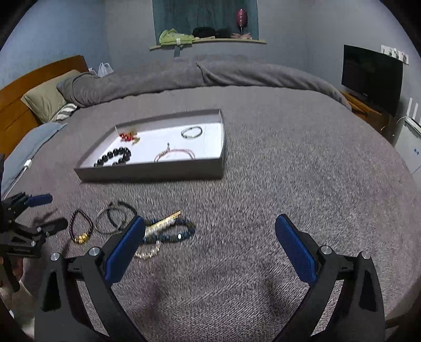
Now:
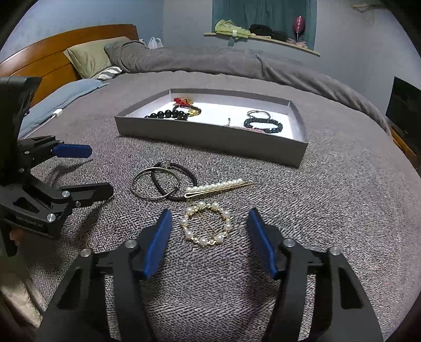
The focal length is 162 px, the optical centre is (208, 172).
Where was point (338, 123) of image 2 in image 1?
[278, 113]
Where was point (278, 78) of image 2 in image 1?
[220, 81]
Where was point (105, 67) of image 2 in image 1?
[61, 106]
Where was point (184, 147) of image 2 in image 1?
[128, 183]
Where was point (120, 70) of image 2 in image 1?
[75, 107]
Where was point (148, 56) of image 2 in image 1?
[98, 87]
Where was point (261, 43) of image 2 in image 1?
[206, 45]
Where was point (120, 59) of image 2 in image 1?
[73, 96]
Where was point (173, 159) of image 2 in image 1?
[121, 197]
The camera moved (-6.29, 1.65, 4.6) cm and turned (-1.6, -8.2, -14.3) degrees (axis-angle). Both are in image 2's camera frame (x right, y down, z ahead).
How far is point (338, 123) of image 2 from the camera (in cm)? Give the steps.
Same point in image 1: (278, 113)
Lens distortion: too large to triangulate
Depth by eye ≈ 31.8 cm
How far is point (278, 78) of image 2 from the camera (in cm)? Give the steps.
Same point in image 1: (220, 81)
Lens distortion: too large to triangulate
Depth by eye ≈ 59.5 cm
